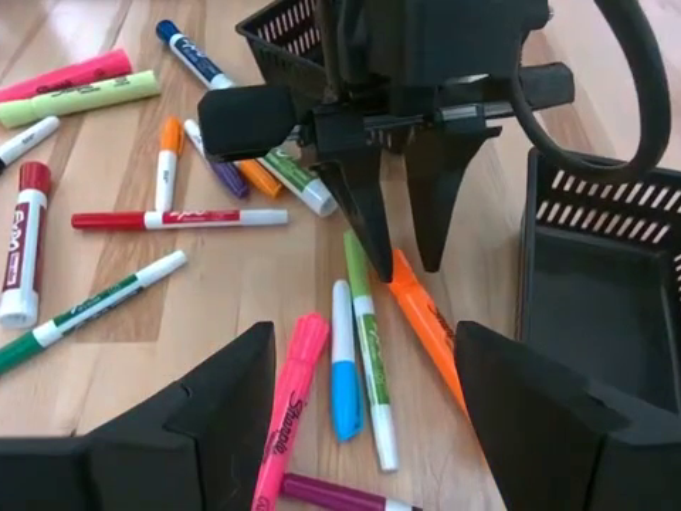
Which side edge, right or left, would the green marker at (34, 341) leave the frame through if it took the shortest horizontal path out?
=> left
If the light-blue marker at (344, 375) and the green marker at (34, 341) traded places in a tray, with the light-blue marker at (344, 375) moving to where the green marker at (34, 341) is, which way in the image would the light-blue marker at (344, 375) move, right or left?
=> left
